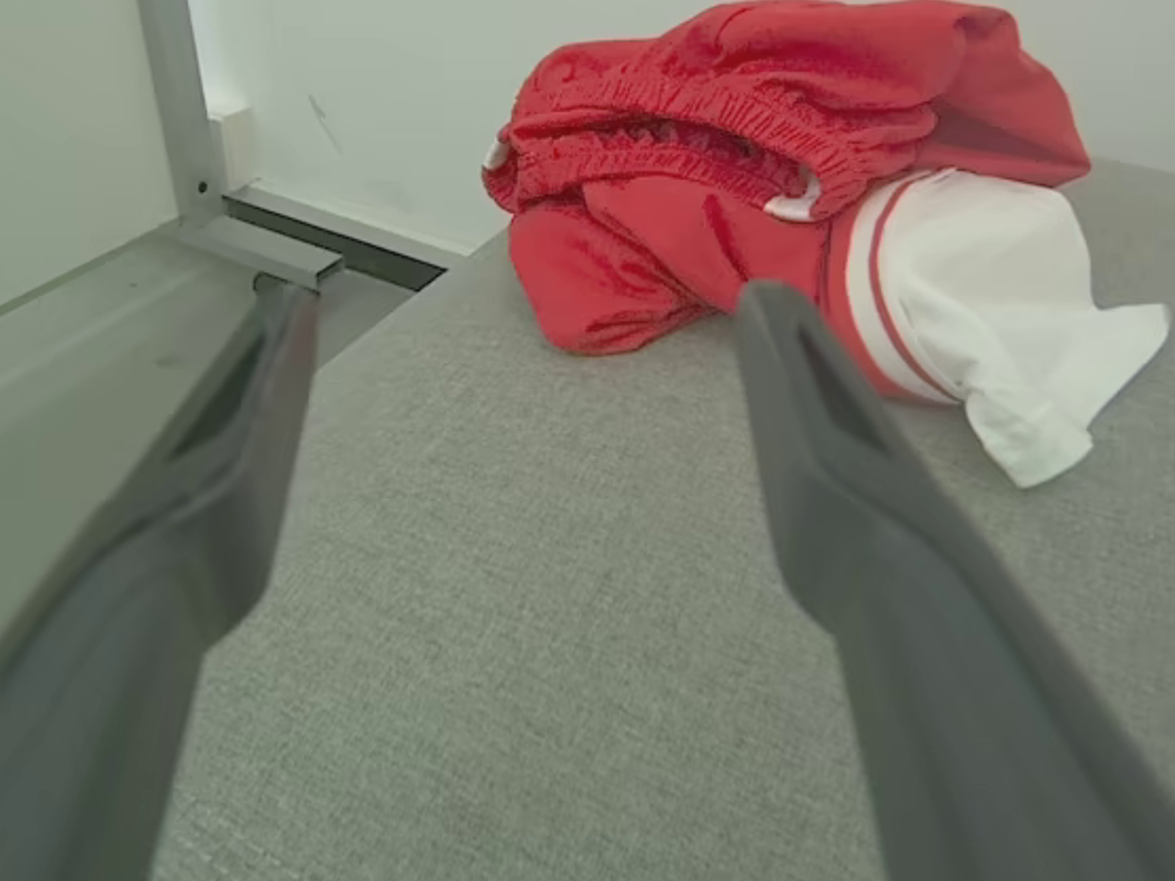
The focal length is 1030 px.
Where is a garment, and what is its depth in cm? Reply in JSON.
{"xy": [825, 146], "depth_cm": 35.2}
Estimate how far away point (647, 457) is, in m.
0.33
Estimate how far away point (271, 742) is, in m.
0.25
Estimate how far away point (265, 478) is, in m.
0.09
